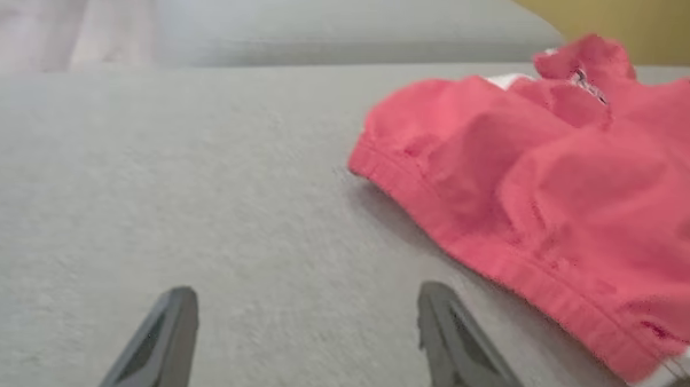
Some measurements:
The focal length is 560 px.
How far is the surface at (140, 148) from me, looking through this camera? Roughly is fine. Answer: 13 in
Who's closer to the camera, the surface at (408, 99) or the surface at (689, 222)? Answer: the surface at (689, 222)
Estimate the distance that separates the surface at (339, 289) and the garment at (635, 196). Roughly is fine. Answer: 5 in
